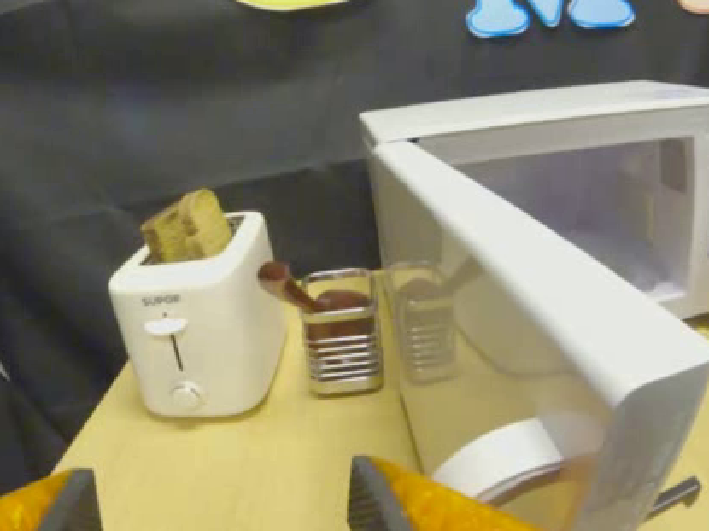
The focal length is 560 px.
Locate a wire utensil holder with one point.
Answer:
(342,330)

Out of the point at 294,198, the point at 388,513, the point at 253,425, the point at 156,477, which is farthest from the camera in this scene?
the point at 294,198

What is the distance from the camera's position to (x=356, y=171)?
831mm

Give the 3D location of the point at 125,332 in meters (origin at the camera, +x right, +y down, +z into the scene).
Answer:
(-0.217, 0.076, 0.487)

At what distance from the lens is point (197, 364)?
0.49m

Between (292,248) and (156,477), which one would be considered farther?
(292,248)

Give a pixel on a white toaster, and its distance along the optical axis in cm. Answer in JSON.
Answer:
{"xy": [197, 326], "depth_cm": 47.9}

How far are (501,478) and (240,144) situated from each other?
2.426 feet

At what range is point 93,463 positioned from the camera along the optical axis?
44.6 centimetres

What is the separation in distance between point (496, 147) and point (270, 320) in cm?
31.3

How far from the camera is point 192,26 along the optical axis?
2.402ft

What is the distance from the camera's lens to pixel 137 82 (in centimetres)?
73.9

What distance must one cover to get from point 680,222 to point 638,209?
9.1cm

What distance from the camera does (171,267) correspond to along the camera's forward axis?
495 millimetres

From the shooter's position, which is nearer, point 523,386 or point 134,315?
point 523,386

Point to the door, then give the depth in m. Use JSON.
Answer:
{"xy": [559, 342], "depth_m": 0.148}

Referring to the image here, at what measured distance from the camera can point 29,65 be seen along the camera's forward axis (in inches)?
26.95

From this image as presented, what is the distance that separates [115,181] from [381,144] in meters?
0.51

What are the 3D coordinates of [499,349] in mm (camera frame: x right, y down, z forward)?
(57, 36, 203)

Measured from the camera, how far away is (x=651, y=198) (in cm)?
56.6
